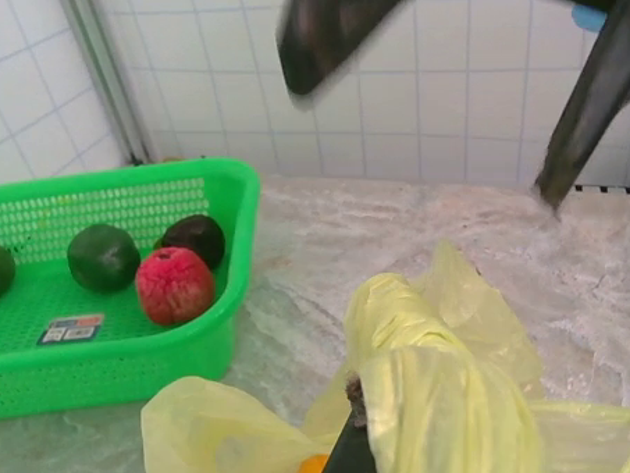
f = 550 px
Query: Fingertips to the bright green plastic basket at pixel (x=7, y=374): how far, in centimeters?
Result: 40.0 cm.
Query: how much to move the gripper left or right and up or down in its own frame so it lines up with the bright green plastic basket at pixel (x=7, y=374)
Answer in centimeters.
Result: Left 26.9 cm, then down 19.5 cm.
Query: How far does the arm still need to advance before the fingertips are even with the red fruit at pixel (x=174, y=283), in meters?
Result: 0.330 m.
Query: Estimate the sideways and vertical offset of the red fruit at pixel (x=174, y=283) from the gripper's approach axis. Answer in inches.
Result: Left 7.2 in, then down 7.3 in.
